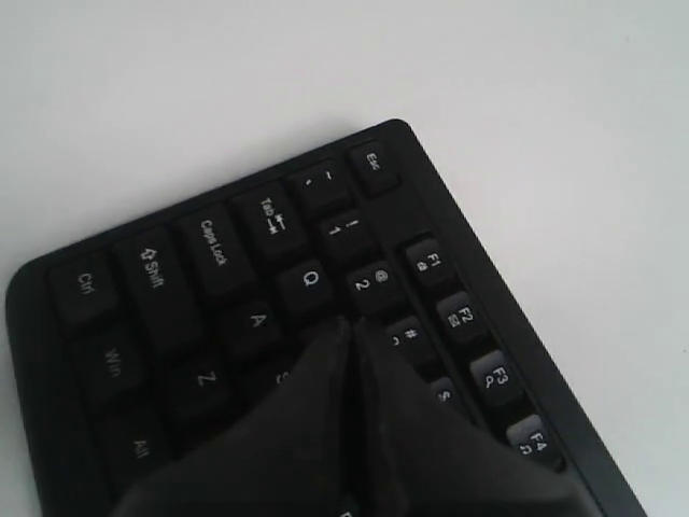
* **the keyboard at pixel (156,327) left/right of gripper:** Left
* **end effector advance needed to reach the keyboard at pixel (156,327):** 0.03 metres
